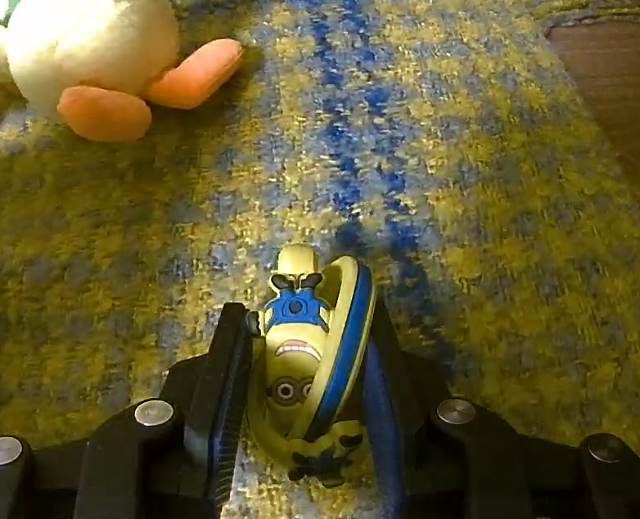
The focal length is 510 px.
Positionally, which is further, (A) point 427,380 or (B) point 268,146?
(B) point 268,146

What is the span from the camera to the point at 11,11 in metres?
0.151

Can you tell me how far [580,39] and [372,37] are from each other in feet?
0.354

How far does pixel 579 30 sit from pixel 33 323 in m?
0.267

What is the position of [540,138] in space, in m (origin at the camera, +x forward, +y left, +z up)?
(0.163, -0.078, 0.041)

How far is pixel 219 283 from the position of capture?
0.147 metres

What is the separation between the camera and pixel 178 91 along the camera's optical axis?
0.535 ft

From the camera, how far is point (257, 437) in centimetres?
10.4

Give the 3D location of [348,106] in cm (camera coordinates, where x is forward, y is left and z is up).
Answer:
(17.6, -1.0, 5.5)

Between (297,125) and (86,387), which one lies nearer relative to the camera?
(86,387)

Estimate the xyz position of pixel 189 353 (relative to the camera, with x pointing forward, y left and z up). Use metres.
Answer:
(0.137, 0.036, -0.027)

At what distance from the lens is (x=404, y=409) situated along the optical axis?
0.080m

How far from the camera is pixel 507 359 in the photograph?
0.424 ft

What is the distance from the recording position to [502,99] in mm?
173

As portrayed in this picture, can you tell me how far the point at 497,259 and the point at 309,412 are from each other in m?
0.076

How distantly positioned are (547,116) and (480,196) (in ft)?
0.155

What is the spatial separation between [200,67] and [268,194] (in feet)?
0.176

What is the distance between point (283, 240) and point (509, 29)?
13.7 cm

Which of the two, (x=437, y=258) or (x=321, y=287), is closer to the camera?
(x=321, y=287)

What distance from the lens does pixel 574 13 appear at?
21.4cm

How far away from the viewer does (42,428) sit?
0.127m

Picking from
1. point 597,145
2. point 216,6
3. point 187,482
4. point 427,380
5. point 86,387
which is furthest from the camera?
point 216,6

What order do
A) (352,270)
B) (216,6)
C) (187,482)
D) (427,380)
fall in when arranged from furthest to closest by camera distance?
(216,6), (352,270), (427,380), (187,482)
